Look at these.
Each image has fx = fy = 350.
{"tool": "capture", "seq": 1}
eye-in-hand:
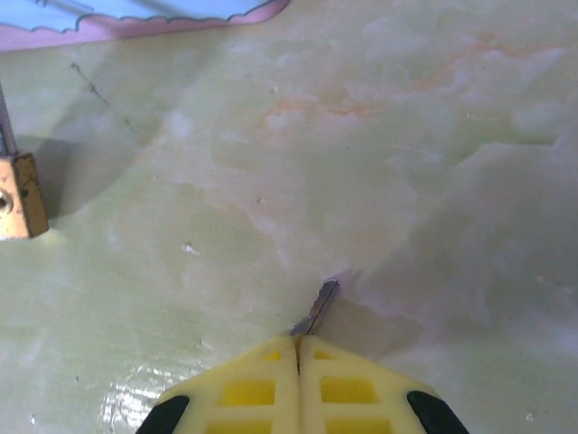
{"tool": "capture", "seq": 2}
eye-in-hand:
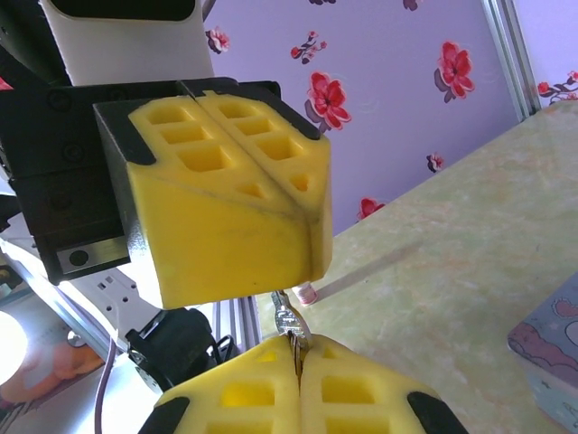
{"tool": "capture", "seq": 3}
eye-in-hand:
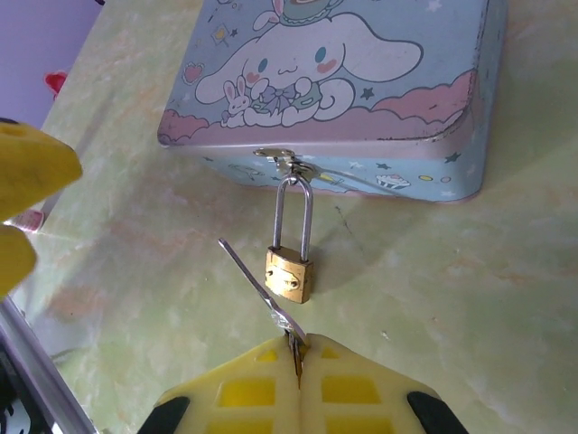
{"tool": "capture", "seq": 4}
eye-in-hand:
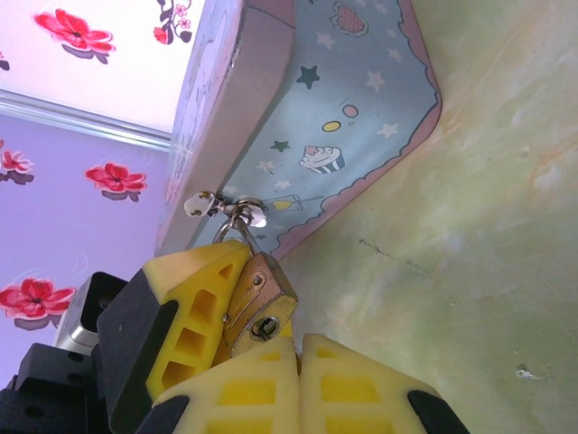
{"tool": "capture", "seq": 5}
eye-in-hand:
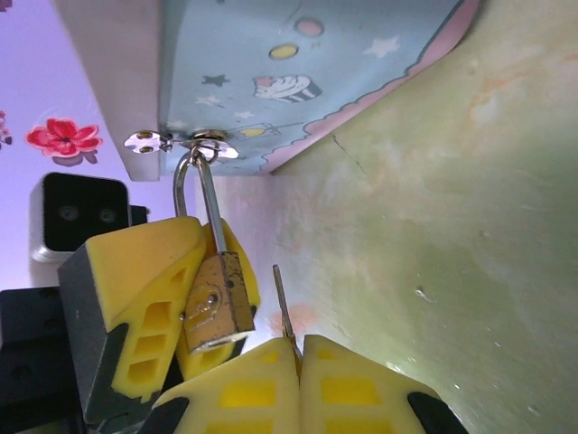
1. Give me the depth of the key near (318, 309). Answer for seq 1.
Maybe 0.100 m.
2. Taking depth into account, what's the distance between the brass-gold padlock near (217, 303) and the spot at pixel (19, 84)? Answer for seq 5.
My estimate is 0.724 m.
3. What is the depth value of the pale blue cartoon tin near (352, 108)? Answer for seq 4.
Maybe 0.114 m.
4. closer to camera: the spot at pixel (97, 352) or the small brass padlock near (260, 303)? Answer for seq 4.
That would be the small brass padlock near (260, 303).
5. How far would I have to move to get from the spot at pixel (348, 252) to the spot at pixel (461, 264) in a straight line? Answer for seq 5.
About 0.052 m, straight-line.
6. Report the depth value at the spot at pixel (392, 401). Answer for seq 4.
Approximately 0.061 m.
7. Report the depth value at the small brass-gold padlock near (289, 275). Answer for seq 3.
It's roughly 0.202 m from the lens.
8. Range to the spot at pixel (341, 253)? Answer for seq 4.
0.166 m.
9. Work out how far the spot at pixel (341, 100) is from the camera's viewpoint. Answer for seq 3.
Looks like 0.148 m.
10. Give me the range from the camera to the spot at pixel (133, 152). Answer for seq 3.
I'd estimate 0.369 m.
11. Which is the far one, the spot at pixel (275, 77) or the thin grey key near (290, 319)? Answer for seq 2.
Looks like the spot at pixel (275, 77).
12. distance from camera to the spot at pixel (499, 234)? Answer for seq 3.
That's 0.168 m.
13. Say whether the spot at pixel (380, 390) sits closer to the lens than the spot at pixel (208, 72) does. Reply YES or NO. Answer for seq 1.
YES
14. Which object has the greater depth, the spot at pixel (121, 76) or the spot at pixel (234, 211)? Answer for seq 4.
The spot at pixel (121, 76) is farther.
